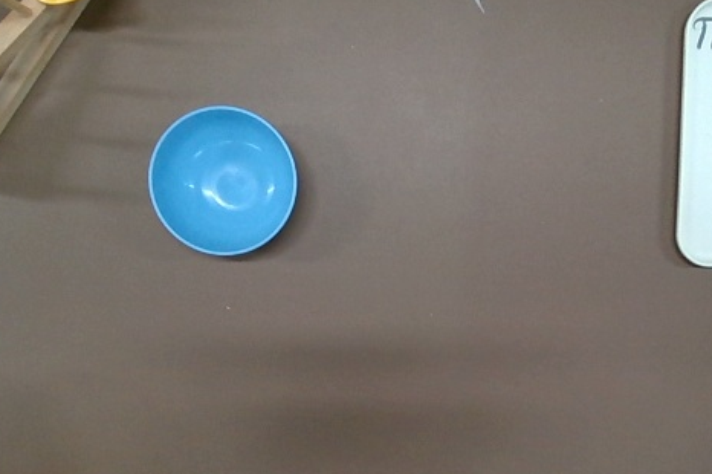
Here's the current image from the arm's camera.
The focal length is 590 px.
With fingers that open to 8 cm, is the blue bowl located at (220, 172) narrow enough for the gripper to close around it?
A. No
B. Yes
A
Does the blue bowl located at (220, 172) need moving right or left to be centred horizontally in the frame?
A. right
B. left
A
